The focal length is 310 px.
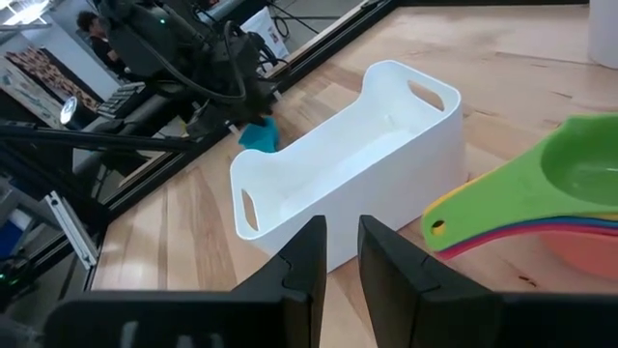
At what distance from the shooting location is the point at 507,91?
31.8 centimetres

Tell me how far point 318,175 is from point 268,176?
0.058 metres

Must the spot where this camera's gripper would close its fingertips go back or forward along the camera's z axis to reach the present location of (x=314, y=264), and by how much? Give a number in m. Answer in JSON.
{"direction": "back", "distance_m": 0.040}

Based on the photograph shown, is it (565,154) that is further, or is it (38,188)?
(38,188)

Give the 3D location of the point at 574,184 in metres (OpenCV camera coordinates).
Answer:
(0.151, 0.004, 0.178)

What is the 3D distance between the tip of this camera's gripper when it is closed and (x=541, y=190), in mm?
121

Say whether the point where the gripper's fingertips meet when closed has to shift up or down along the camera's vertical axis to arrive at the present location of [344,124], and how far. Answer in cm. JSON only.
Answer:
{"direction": "up", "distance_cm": 7.7}

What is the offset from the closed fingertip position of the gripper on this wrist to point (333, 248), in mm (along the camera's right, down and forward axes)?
(5, 39, 142)

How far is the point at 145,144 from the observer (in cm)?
56.3

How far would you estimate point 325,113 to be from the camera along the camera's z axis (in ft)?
1.577

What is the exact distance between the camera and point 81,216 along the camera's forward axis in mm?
570

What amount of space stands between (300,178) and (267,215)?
0.194 ft

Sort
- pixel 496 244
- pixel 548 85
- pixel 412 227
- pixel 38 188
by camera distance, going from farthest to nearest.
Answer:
1. pixel 38 188
2. pixel 548 85
3. pixel 412 227
4. pixel 496 244

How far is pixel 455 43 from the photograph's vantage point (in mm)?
436

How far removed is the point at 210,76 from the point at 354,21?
1.312 ft

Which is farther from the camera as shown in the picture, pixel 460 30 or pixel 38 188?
pixel 38 188

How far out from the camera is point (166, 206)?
52.6cm

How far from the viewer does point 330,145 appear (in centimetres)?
34.9

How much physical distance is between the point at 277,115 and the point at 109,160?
0.520 metres

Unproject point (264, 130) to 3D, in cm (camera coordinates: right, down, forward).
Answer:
(-7.6, -7.1, 47.5)

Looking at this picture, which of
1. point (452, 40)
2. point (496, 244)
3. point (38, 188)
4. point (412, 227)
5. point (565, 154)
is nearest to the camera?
point (565, 154)

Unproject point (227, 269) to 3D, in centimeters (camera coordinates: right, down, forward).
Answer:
(-9.5, 10.1, 34.1)

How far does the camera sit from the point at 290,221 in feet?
0.719

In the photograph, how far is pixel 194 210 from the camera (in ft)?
1.543

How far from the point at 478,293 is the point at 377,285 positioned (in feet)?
0.090

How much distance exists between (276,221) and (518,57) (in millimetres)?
328
